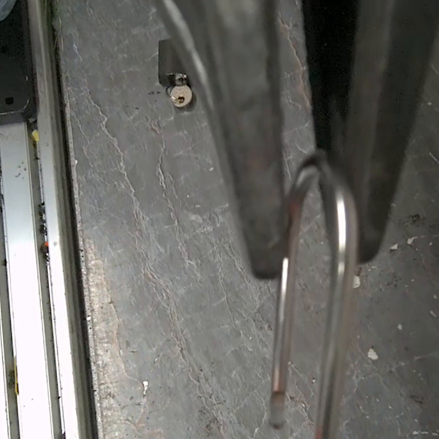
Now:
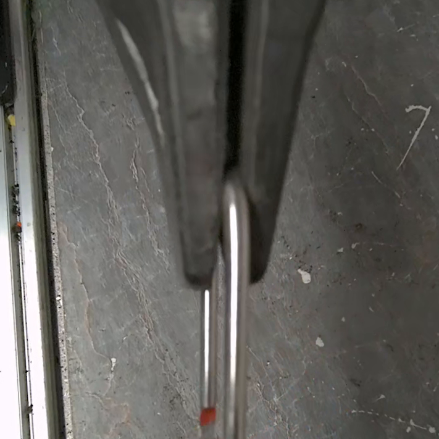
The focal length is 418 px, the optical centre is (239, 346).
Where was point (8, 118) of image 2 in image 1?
[32, 134]
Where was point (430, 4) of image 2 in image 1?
out of view
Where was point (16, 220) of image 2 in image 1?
[43, 240]
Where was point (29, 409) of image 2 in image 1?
[62, 437]
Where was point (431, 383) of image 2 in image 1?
out of view
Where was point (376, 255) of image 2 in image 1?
[437, 250]
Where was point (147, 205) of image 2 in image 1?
[176, 213]
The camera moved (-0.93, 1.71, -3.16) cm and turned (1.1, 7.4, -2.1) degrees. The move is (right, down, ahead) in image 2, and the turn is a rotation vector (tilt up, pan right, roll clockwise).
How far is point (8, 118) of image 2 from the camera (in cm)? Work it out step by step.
In image 1: (32, 134)
Lens distortion: small, but non-square pixels can throw off triangulation
Estimated depth ≈ 33.2 cm
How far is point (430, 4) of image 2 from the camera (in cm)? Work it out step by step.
In image 1: out of view, so can't triangulate
Estimated depth ≈ 39.4 cm
